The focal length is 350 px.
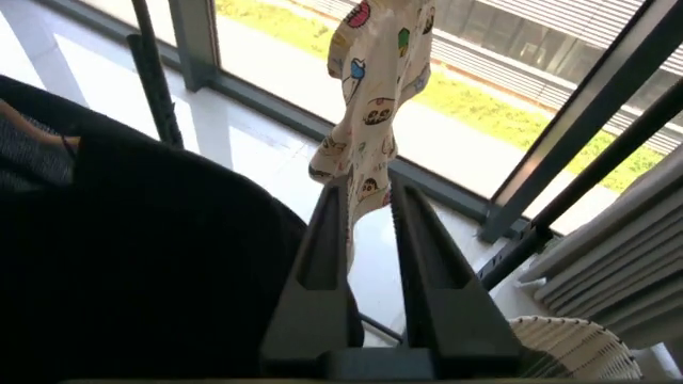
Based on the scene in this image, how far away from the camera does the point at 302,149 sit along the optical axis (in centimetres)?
148.8

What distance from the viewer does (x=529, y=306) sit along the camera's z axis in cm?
132.3

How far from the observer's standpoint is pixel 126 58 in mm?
1713

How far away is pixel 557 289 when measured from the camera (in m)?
1.247

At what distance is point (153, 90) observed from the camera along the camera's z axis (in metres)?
0.612

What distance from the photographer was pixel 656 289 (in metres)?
1.008

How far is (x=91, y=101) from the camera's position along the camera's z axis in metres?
1.543

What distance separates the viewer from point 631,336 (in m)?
1.156

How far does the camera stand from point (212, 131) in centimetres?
149.5
